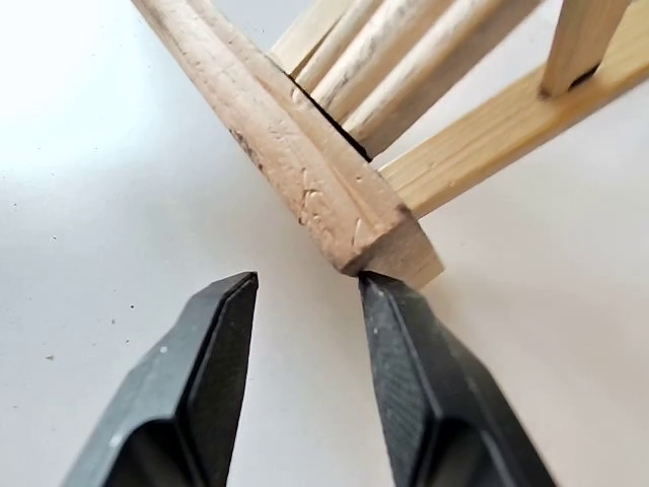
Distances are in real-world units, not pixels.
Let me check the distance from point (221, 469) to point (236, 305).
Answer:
1.4in.
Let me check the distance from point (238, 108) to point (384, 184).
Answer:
2.3in.
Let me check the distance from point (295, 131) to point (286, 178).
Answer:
0.6in.
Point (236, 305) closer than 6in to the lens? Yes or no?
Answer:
Yes.
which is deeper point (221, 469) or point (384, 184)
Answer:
Point (384, 184).
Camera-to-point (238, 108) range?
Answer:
4.2in.
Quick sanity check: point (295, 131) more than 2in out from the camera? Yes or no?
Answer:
Yes.
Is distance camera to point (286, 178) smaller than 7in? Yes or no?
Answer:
Yes.
